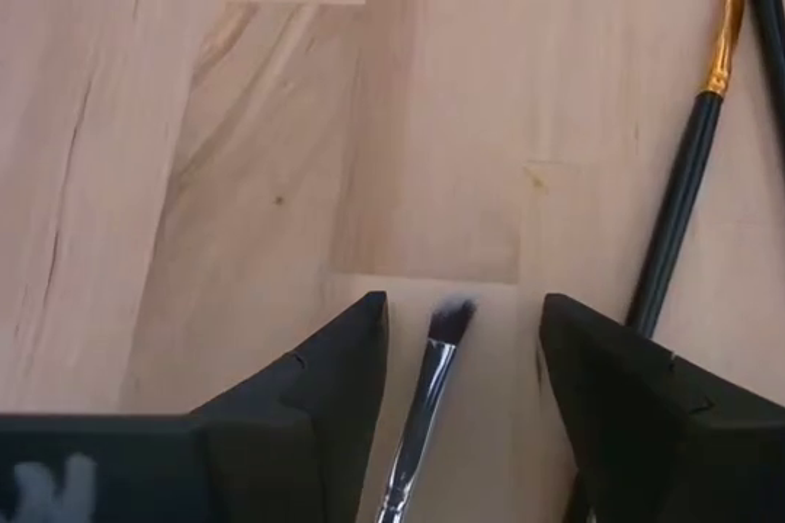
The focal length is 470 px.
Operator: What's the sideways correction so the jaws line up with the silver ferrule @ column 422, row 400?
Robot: 1.2 cm to the left
